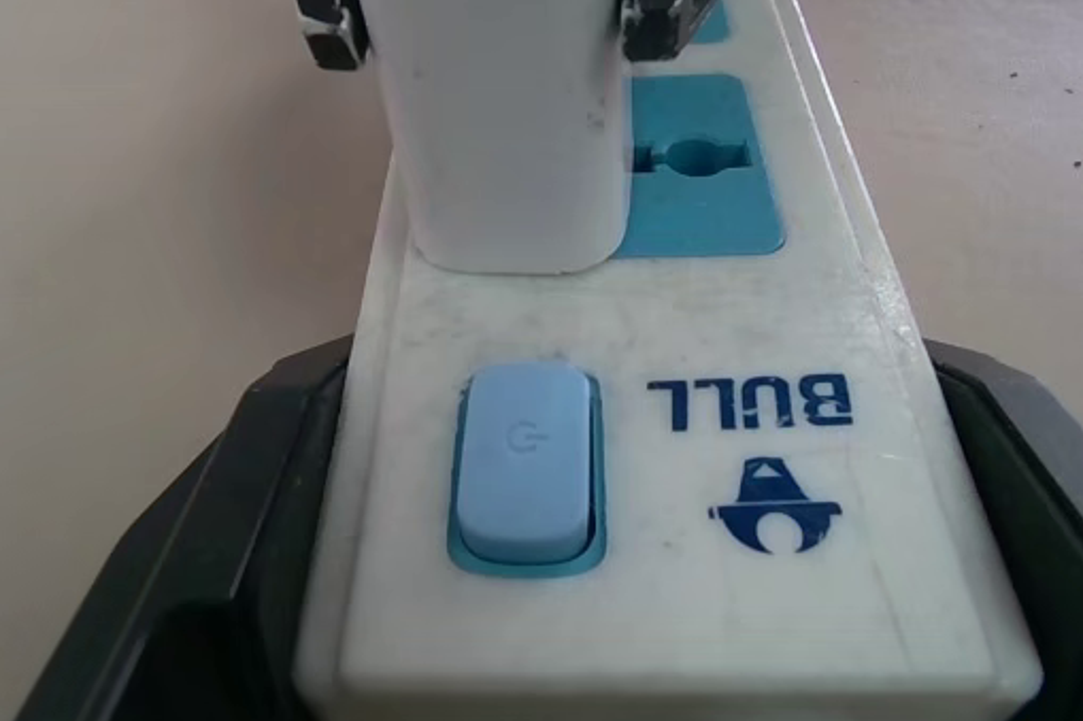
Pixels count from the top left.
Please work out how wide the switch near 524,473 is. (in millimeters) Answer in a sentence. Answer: The breadth of the switch near 524,473 is about 11 mm.
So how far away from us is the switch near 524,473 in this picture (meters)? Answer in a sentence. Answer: The range from the camera to the switch near 524,473 is 0.071 m.
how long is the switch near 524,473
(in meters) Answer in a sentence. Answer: End to end, the switch near 524,473 spans about 0.018 m.
